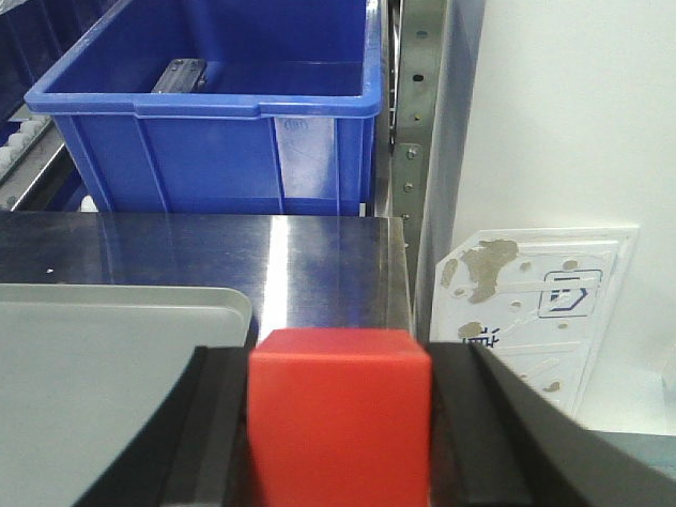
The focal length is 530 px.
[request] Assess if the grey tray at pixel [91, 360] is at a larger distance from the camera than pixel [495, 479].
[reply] yes
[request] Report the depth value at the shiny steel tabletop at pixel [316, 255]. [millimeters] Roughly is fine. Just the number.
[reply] 535
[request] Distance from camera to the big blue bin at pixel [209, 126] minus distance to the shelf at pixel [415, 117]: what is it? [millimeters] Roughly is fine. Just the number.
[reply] -131
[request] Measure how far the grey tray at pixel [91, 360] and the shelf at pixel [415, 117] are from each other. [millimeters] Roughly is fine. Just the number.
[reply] 452
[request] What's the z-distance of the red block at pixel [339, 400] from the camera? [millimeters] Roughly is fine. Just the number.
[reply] 93
